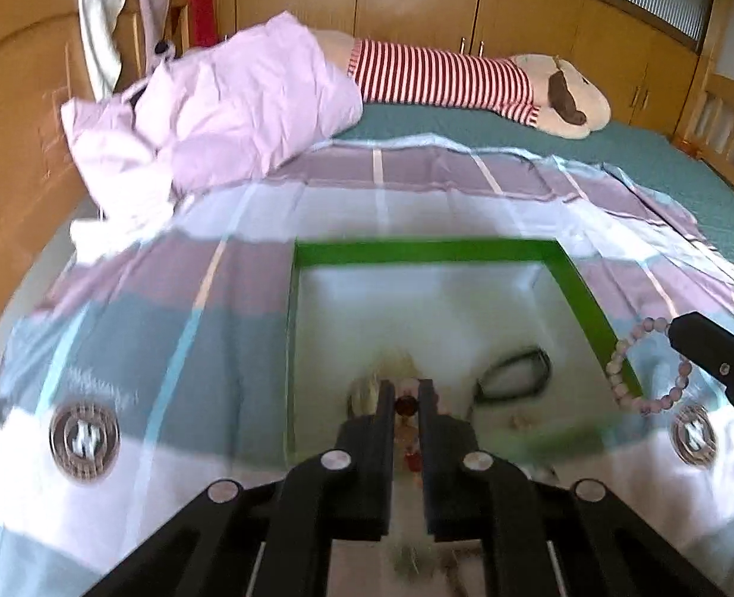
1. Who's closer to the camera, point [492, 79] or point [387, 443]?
point [387, 443]
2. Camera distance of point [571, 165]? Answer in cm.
approx. 64.9cm
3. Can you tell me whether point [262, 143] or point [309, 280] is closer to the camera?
point [309, 280]
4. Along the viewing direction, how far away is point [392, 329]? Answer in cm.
approx. 35.9cm
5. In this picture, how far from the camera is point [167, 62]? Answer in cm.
approx. 45.8cm
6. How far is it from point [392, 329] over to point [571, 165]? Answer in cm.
approx. 58.8cm
